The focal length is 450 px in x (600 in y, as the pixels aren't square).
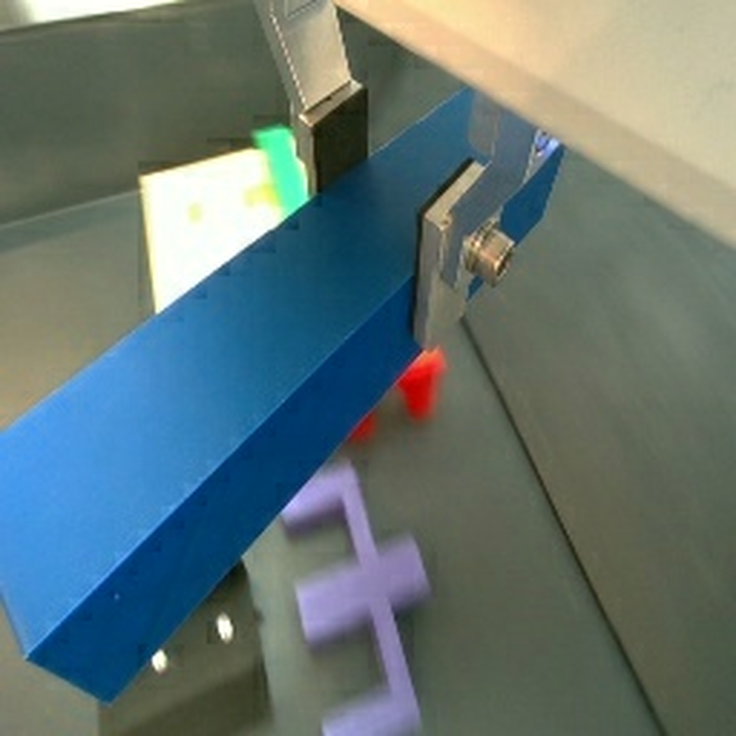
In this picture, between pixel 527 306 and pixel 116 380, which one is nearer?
pixel 116 380

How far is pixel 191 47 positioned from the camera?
1.716 ft

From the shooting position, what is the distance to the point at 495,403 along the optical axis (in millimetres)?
465

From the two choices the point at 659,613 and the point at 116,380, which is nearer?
the point at 116,380

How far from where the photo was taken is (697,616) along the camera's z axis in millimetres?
332

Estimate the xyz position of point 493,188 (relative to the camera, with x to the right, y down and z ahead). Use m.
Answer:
(0.034, -0.035, 0.115)

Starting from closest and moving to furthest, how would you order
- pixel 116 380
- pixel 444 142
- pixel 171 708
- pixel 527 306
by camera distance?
pixel 116 380, pixel 444 142, pixel 171 708, pixel 527 306

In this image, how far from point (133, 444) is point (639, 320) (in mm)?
402

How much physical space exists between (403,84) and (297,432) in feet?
1.905

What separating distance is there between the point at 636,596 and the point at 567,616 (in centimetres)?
5.5

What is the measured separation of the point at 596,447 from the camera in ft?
1.288

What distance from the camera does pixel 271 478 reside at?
111 mm

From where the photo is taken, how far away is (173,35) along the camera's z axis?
511mm

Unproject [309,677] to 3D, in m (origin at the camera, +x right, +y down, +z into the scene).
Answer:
(-0.040, 0.182, 0.349)

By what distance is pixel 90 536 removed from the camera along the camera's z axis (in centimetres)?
8.7

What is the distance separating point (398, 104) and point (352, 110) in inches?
20.07

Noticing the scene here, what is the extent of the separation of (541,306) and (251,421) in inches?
15.72

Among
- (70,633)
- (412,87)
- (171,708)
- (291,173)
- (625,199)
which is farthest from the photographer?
(412,87)

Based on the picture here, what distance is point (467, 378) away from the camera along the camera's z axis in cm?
47.8

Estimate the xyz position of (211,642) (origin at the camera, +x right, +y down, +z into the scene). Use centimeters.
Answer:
(-11.6, 16.2, 34.9)

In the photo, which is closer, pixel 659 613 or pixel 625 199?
pixel 659 613

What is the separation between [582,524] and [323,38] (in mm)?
377

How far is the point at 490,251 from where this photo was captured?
0.384 ft
